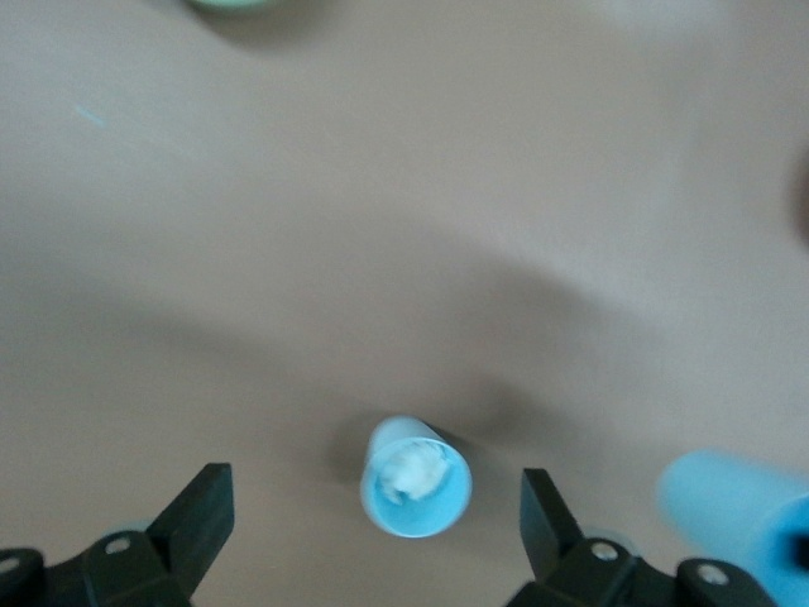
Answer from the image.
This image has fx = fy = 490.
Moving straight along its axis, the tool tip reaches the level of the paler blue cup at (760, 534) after 19.8 centimetres.
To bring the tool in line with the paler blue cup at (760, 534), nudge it right.
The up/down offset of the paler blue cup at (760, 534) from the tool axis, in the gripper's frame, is 12.8 centimetres down.
